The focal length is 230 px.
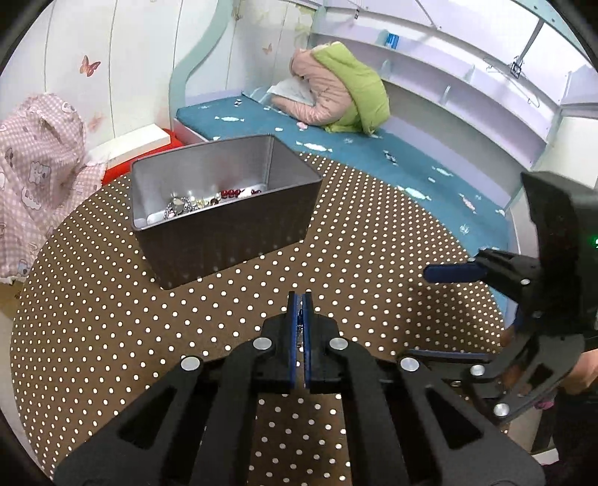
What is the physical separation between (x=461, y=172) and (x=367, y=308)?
5.174ft

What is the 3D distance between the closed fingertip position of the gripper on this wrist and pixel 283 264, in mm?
69

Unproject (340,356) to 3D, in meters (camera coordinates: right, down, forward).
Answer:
(0.014, 0.040, 0.071)

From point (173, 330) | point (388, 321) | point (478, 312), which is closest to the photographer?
point (173, 330)

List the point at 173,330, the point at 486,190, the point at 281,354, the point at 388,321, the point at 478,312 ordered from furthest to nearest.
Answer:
the point at 486,190
the point at 478,312
the point at 388,321
the point at 173,330
the point at 281,354

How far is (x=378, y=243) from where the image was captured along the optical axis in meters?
0.237

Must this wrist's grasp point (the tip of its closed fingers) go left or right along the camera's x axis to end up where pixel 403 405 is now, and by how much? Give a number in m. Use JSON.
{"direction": "right", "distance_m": 0.032}

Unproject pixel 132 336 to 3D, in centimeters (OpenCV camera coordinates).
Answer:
(-12.2, 7.0, 12.5)

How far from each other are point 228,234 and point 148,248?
5.7 cm

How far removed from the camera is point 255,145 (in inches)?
8.48

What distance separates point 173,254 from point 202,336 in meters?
0.060

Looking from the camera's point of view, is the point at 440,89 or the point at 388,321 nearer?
the point at 388,321

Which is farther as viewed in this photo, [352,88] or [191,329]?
[352,88]

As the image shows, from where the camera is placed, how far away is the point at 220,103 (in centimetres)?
123.0

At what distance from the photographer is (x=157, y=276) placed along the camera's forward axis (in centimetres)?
14.3

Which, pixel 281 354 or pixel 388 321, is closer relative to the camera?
pixel 281 354

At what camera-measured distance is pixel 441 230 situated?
0.922 ft

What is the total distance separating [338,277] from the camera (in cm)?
19.9

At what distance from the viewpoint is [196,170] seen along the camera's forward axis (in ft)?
0.646

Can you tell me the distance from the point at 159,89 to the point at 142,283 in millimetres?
1384

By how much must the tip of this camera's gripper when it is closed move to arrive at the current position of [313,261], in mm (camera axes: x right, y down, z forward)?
(13, -16, 75)

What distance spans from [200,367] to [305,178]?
0.562 feet

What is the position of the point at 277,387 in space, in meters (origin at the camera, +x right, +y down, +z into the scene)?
(-0.007, 0.049, 0.065)

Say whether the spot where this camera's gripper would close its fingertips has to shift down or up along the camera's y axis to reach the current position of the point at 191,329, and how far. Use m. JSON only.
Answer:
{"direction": "down", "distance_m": 0.028}

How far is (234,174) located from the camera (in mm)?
229

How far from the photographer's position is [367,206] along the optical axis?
0.280 m

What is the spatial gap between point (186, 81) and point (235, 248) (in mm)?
1440
